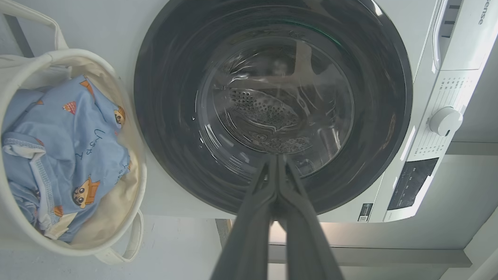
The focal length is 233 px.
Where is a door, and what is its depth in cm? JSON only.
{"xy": [273, 93], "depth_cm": 47.0}
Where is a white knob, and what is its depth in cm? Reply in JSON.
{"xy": [446, 121], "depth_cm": 44.5}
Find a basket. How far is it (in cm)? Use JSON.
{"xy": [142, 177], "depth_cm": 47.6}
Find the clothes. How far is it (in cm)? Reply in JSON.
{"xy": [66, 144], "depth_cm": 33.9}
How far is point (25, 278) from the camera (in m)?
0.43
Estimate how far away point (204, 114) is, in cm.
47.4
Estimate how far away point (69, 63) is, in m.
0.35
